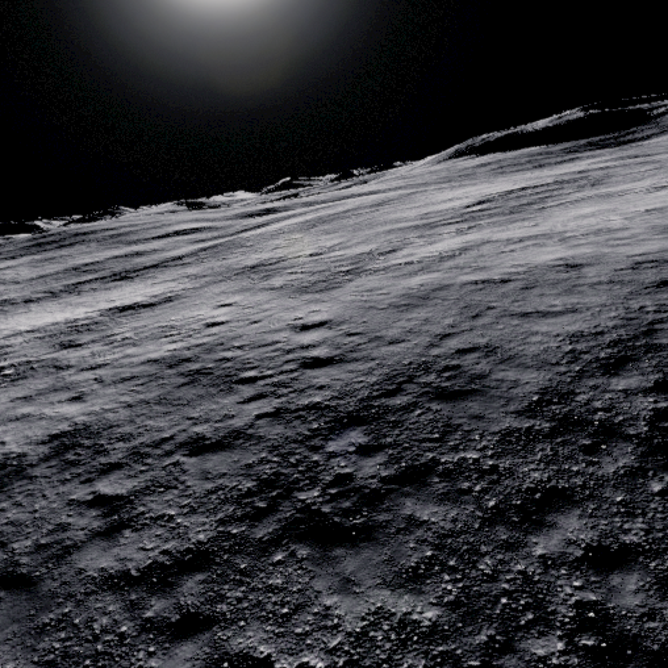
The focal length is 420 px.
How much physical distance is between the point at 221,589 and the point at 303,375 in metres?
6.24

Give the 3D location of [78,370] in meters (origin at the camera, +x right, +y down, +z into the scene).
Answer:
(-10.59, 1.48, 16.95)

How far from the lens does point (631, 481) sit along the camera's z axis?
6.64 metres

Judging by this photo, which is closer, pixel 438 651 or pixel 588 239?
pixel 438 651

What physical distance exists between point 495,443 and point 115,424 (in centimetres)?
1002

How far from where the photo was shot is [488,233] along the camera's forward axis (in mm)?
21678

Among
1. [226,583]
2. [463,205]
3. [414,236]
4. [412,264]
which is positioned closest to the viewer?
[226,583]

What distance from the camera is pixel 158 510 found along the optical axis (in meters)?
8.24

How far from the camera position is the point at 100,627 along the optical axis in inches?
247

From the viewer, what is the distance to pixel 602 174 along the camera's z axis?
3526cm

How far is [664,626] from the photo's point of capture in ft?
16.4

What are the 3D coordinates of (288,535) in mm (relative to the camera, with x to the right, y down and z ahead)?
(-784, 3413, 7121)

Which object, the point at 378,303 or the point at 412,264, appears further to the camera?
the point at 412,264

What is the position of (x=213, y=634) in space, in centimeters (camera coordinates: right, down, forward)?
(-171, 425, 591)

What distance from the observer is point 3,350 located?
23218 millimetres

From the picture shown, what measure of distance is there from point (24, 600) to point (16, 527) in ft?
7.27

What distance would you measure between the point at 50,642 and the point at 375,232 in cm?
2868

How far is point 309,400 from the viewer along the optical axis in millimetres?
10697

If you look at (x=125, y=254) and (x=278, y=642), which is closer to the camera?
(x=278, y=642)

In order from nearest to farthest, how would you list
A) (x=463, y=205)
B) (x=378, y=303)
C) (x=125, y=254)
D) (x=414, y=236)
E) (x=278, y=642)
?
(x=278, y=642), (x=378, y=303), (x=414, y=236), (x=463, y=205), (x=125, y=254)

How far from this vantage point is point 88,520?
8.39 meters

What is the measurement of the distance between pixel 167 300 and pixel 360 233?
14937 millimetres

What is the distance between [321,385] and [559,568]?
6624 mm
